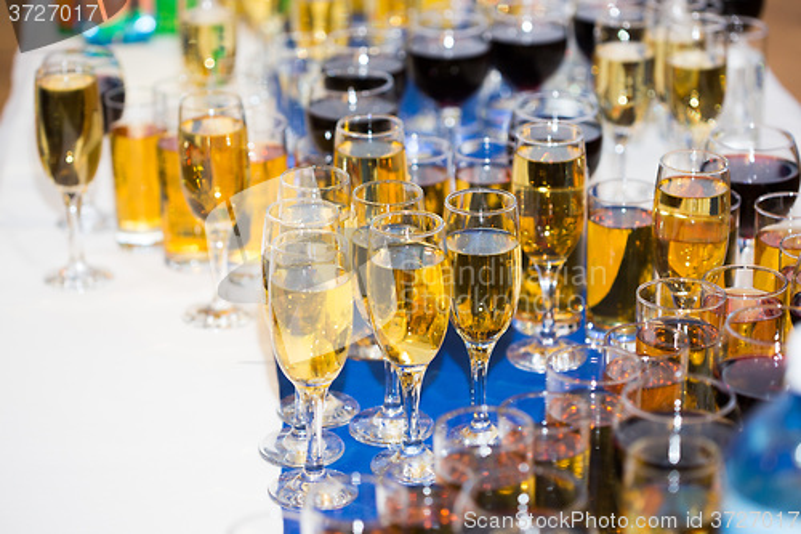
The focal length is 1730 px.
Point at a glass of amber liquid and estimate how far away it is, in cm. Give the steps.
Location: (135, 165)
Edge pixels: (130, 87), (141, 246)
Span in the image = sqrt((141 - 130)^2 + (246 - 87)^2) = 159 px
Real span: about 13.6 cm
Depth = focal length * real span / span in the image = 1730 * 13.6 / 159 = 148.0 cm
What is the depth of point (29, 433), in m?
1.184
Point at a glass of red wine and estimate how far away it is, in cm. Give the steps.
Location: (449, 61)
Edge pixels: (447, 12), (454, 145)
Span in the image = sqrt((454 - 447)^2 + (145 - 12)^2) = 133 px
Real span: about 12.3 cm
Depth = focal length * real span / span in the image = 1730 * 12.3 / 133 = 160.0 cm
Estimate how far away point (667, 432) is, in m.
0.875
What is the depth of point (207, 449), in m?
1.161
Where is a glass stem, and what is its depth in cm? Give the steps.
Location: (314, 428)
Edge pixels: (313, 388), (313, 480)
Span in the image = 480 - 388 = 92 px
Real span: about 5.9 cm
Depth = focal length * real span / span in the image = 1730 * 5.9 / 92 = 110.9 cm
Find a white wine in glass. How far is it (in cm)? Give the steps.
Location: (69, 153)
Edge pixels: (66, 60), (77, 289)
Span in the image = sqrt((77 - 66)^2 + (289 - 60)^2) = 229 px
Real span: about 18.4 cm
Depth = focal length * real span / span in the image = 1730 * 18.4 / 229 = 139.0 cm
